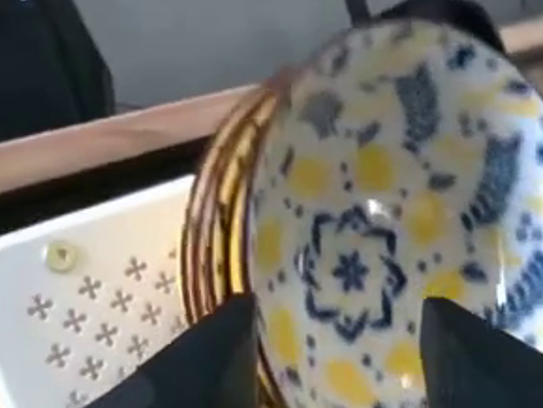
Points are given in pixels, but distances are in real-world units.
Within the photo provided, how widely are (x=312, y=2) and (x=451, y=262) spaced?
1.452m

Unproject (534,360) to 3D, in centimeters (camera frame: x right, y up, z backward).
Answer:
(3.5, -2.1, -7.8)

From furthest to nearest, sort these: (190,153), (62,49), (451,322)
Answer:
(62,49)
(190,153)
(451,322)

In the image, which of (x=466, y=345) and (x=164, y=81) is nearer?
(x=466, y=345)

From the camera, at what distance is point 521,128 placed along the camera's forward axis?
0.637 feet

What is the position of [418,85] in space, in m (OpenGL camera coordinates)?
(0.045, 0.036, -0.187)

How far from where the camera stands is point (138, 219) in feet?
0.674

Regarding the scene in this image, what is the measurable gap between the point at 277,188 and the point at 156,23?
1257 millimetres

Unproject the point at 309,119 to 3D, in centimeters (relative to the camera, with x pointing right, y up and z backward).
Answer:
(1.1, 2.4, -17.1)

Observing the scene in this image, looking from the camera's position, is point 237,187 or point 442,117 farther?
point 442,117

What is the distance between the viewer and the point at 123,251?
202 mm

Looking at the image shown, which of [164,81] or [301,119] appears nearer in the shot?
[301,119]

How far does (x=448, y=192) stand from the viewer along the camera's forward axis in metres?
0.204

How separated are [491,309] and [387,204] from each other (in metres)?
0.049

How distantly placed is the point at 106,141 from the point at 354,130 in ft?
0.656

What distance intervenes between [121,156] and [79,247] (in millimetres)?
161

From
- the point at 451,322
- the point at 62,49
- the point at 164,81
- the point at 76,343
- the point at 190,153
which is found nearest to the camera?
the point at 451,322

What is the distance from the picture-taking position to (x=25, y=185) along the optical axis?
317 millimetres

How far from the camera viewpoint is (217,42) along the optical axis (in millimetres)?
1406

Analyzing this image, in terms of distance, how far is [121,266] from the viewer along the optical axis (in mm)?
201

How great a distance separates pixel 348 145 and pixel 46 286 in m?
0.103

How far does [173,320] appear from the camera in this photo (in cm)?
20.9

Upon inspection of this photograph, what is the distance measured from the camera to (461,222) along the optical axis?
205 millimetres
